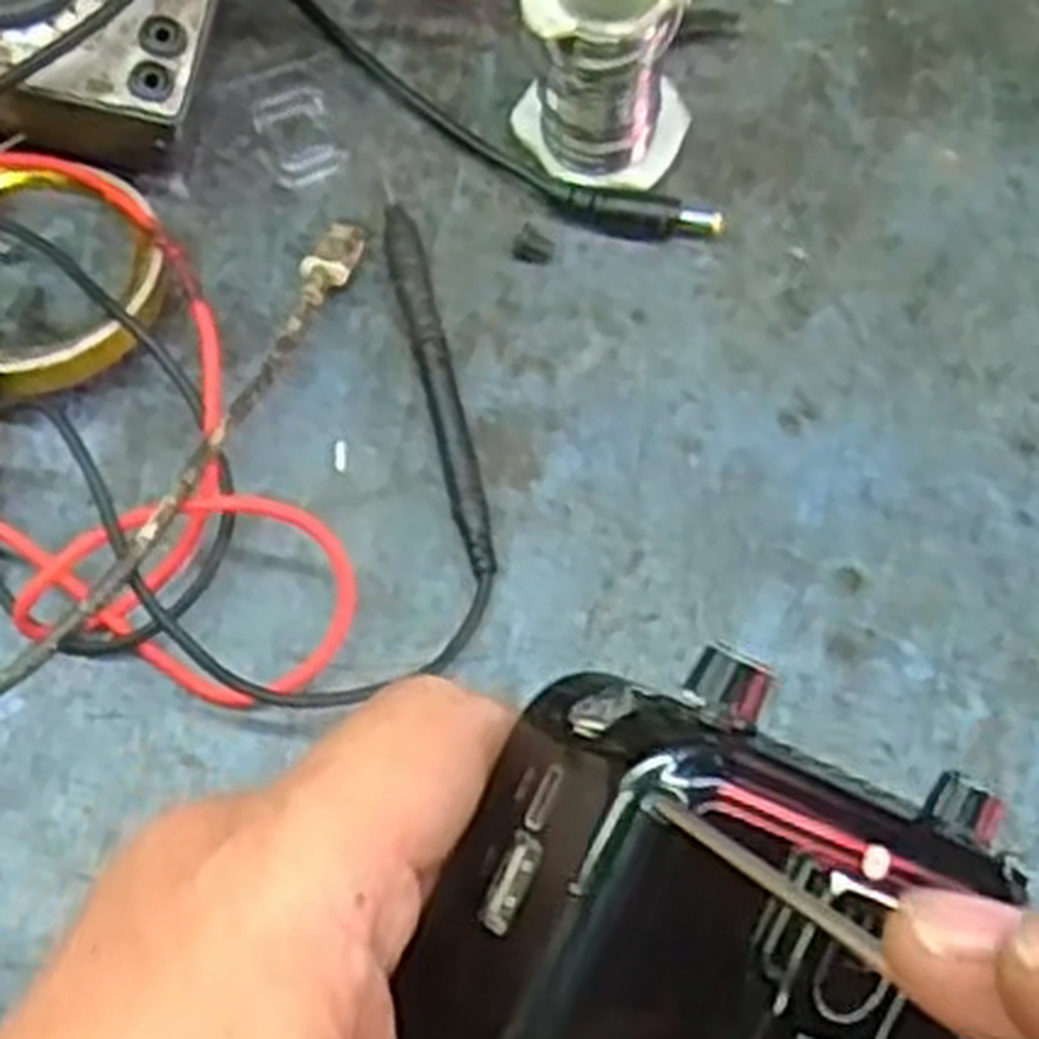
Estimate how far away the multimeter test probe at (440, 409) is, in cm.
36.0
